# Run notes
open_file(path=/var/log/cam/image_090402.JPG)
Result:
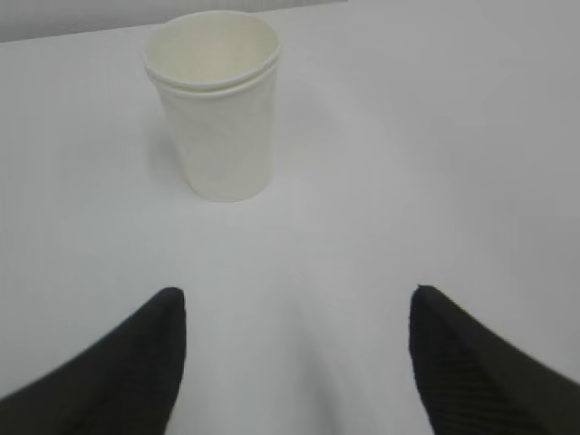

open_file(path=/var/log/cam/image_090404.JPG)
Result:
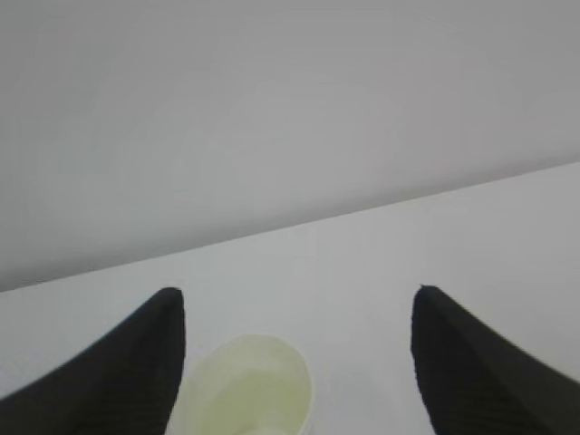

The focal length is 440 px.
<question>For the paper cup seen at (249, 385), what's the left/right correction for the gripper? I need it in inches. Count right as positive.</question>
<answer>-1.0</answer>
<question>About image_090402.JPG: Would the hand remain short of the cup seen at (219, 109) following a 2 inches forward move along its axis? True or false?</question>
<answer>True.</answer>
